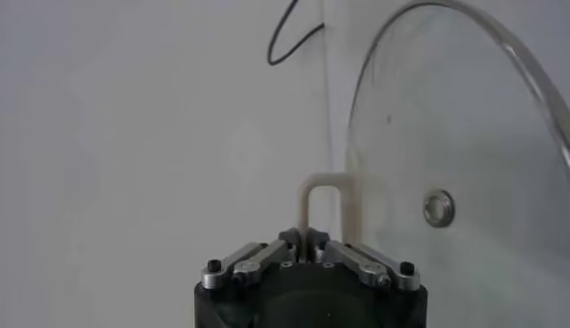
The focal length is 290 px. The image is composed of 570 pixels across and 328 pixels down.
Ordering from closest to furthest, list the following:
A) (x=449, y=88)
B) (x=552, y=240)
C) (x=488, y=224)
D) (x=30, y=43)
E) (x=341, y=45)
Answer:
(x=552, y=240), (x=488, y=224), (x=449, y=88), (x=341, y=45), (x=30, y=43)

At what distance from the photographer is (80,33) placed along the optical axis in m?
0.537

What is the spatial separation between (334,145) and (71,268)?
552mm

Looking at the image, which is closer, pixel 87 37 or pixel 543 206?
pixel 543 206

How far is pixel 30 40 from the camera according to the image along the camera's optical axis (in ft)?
1.734

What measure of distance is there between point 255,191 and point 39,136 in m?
0.411

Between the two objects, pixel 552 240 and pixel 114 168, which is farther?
pixel 114 168

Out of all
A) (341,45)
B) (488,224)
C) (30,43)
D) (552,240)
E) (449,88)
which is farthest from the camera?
(30,43)

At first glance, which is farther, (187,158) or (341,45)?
(187,158)

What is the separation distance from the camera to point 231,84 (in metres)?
0.573

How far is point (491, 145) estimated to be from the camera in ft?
0.561

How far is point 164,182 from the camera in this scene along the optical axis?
565 mm

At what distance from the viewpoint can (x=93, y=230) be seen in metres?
0.554

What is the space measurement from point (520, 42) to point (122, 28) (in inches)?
24.09

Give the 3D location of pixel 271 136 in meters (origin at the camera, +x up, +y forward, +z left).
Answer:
(0.057, 0.584, 0.031)

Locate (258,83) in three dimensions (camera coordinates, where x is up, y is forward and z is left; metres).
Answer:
(0.162, 0.579, 0.055)

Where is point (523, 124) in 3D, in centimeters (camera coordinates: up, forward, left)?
(2.1, 15.0, -12.2)

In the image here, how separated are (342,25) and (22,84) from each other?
1.900ft

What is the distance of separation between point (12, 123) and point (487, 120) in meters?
0.719

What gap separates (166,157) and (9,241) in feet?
1.064

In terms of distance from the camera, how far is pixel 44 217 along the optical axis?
54.4cm

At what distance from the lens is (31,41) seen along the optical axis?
52.9 centimetres

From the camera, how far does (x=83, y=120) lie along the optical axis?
0.544 meters
